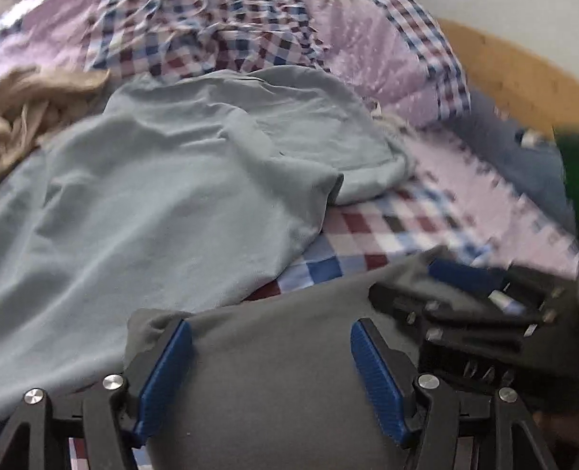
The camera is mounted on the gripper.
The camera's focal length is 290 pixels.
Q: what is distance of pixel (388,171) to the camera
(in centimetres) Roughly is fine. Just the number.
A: 32
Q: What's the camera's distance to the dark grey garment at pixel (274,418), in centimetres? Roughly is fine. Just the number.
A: 10
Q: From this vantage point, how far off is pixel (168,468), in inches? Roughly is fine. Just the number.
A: 3
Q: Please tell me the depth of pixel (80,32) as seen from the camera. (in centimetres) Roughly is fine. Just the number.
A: 37
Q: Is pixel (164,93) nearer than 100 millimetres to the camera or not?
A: no
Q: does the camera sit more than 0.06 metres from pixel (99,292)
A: yes
